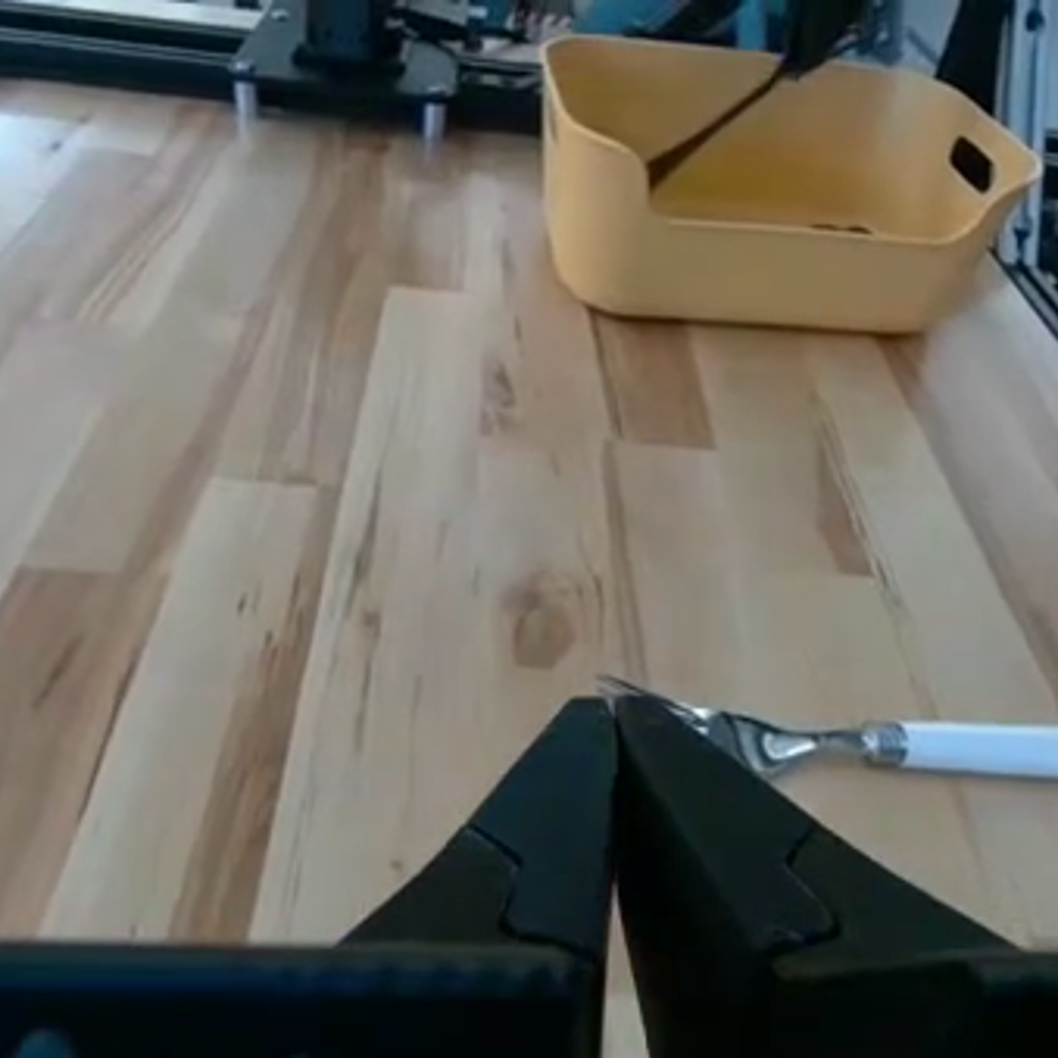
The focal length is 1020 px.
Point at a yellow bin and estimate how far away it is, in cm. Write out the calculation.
Pixel: (866, 260)
Edges: (548, 168), (1007, 216)
Span in pixels = √((1007 - 548)² + (216 - 168)²) = 462 px
Physical span ≈ 19.1 cm
Distance from the camera = focal length · physical span / span in pixels = 1020 · 19.1 / 462 = 42.2 cm
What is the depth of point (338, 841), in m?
0.24
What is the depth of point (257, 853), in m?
0.23
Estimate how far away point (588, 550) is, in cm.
32.7
